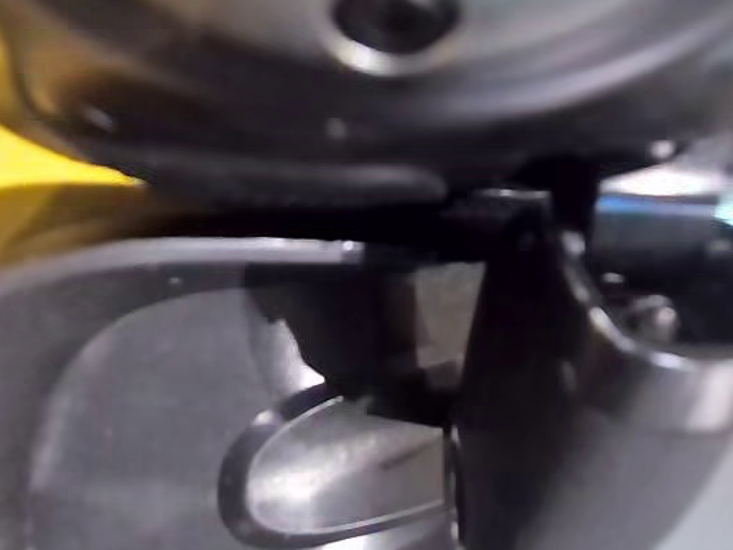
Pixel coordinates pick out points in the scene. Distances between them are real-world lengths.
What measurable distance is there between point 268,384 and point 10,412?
43 mm

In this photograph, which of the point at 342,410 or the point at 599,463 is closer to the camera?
the point at 599,463

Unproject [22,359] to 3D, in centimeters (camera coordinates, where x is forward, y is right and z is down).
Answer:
(7.3, -5.6, 1.4)

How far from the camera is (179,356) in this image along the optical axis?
0.287 feet

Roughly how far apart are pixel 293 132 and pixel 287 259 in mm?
31

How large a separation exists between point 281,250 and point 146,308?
0.095 feet

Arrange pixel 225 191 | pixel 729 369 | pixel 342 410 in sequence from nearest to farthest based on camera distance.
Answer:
pixel 729 369
pixel 225 191
pixel 342 410

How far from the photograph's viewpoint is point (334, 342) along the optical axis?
0.304ft

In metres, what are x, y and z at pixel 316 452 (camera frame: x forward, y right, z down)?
(0.098, -0.011, 0.042)

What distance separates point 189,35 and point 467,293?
6.5 cm

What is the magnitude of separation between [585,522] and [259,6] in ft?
0.230

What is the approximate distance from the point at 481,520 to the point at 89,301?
74 mm

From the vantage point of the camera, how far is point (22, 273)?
6.6 cm

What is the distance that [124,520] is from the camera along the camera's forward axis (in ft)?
0.285

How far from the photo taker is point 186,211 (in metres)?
0.074

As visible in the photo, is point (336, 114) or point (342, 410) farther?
point (342, 410)

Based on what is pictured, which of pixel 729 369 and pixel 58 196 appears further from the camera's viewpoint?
pixel 58 196

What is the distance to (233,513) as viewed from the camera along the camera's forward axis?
0.309 feet

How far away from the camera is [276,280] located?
8.5 cm

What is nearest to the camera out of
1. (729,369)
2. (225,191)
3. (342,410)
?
(729,369)

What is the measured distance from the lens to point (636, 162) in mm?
50

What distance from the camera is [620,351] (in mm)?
40

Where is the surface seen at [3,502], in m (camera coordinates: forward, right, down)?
(0.076, -0.063, 0.040)
